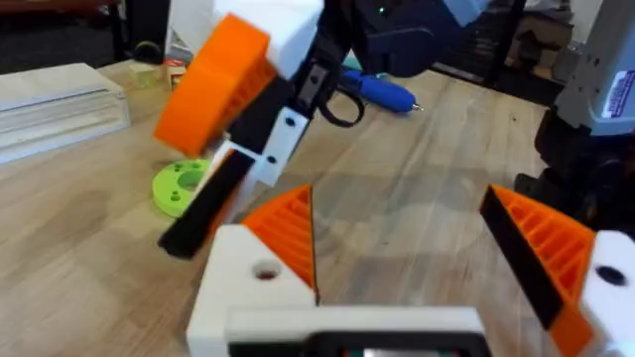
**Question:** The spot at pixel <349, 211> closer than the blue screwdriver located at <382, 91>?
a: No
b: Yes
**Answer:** b

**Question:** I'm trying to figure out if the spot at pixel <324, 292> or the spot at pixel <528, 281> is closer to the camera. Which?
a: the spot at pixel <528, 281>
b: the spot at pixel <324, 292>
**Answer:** a

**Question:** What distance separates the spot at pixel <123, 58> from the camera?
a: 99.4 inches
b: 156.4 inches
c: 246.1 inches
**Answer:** a

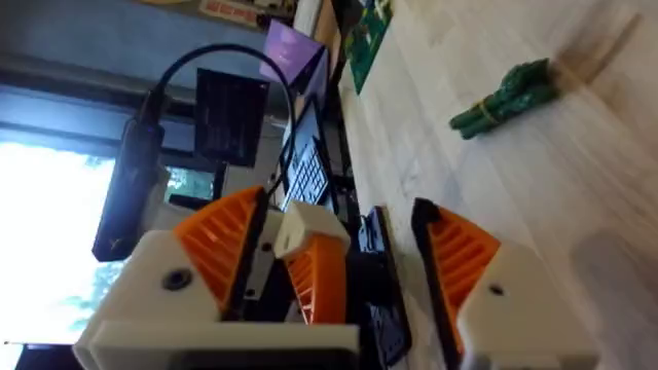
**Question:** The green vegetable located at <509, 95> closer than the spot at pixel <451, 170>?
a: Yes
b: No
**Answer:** a

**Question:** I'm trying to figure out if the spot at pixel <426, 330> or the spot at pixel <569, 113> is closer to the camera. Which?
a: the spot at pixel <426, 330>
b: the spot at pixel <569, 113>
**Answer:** b

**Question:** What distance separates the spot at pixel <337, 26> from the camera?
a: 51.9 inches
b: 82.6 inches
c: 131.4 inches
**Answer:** a

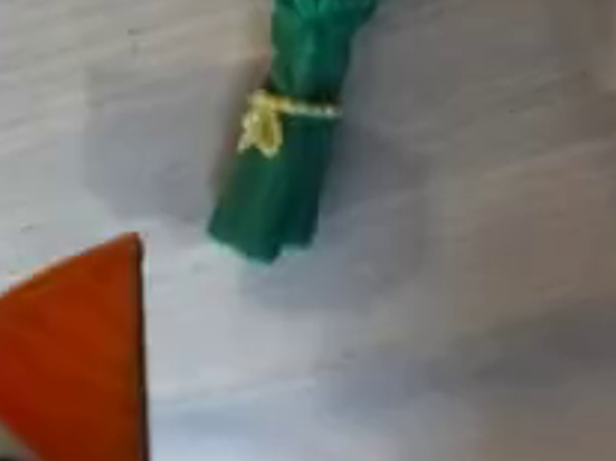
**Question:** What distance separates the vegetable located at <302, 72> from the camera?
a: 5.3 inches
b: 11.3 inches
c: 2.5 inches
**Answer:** b

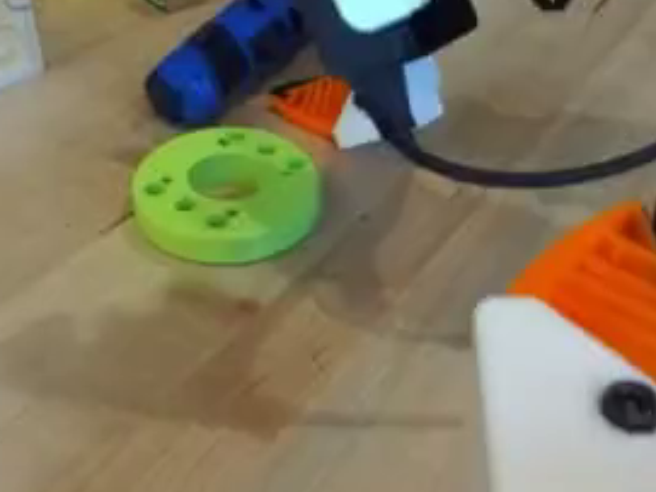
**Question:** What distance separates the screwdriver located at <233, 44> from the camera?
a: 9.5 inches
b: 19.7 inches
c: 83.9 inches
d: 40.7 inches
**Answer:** b

